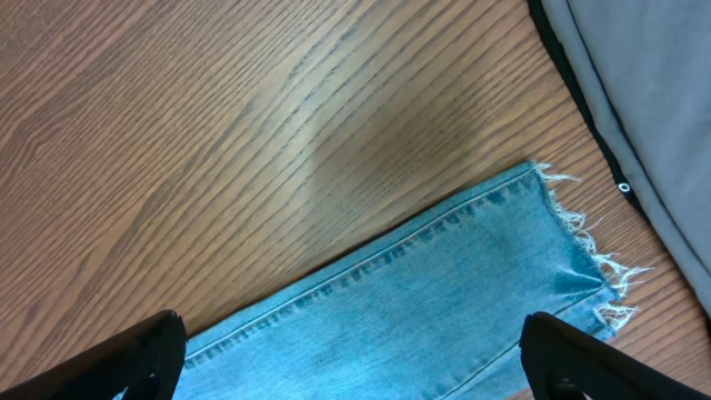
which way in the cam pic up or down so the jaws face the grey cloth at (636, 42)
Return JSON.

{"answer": "up"}

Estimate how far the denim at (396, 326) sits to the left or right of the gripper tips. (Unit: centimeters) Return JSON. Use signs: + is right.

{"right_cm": 3.5}

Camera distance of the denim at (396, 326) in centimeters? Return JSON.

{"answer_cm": 29.9}

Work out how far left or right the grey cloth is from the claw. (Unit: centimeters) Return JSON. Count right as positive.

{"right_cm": 18.1}

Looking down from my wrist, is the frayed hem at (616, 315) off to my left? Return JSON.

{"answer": false}

